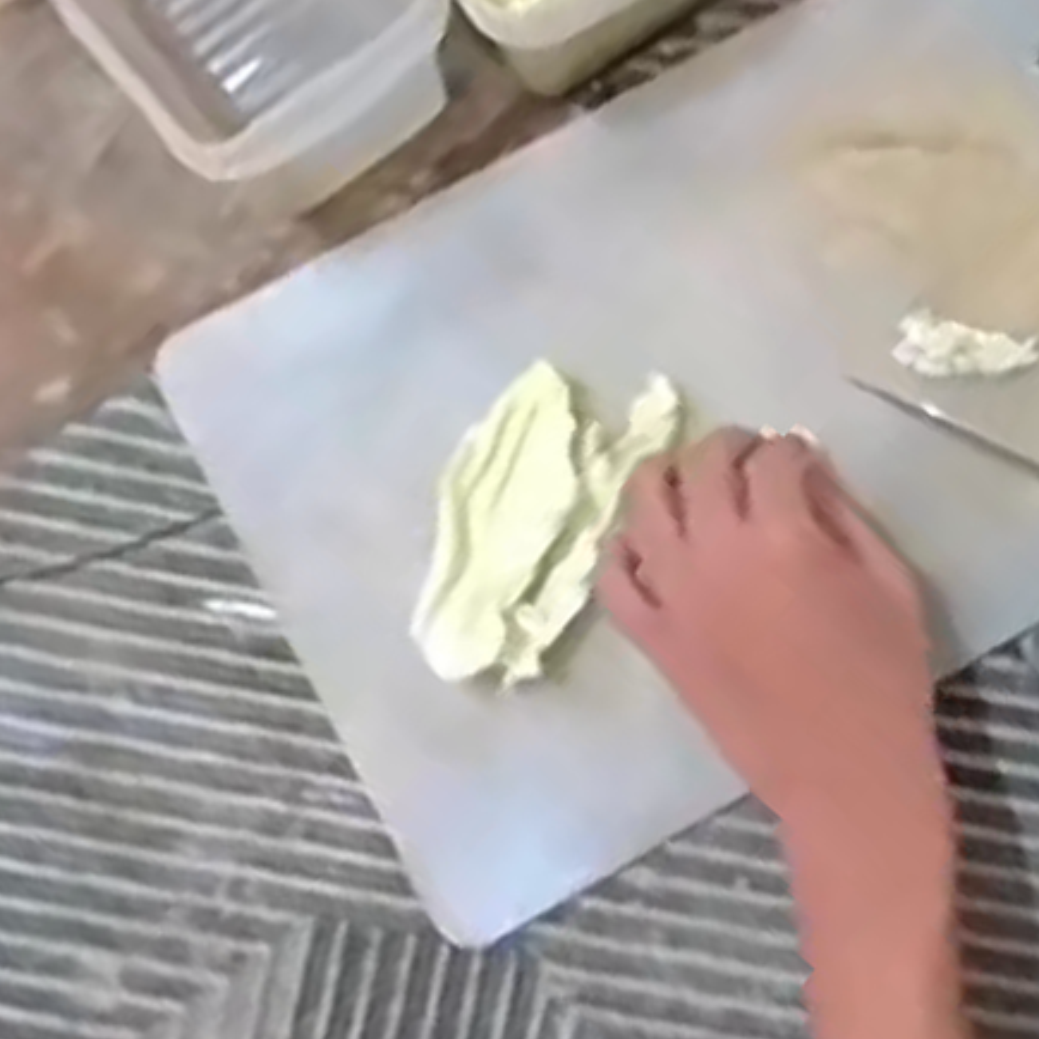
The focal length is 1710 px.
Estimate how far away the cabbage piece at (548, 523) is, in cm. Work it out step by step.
Edge pixels: (654, 373), (487, 677)
True size ≈ 12.3 cm
Size in the image = √((654 − 487)² + (677 − 373)²) = 347 px
Distance = focal length × true size ÷ size in the image = 1710 × 12.3 ÷ 347 = 60.6 cm
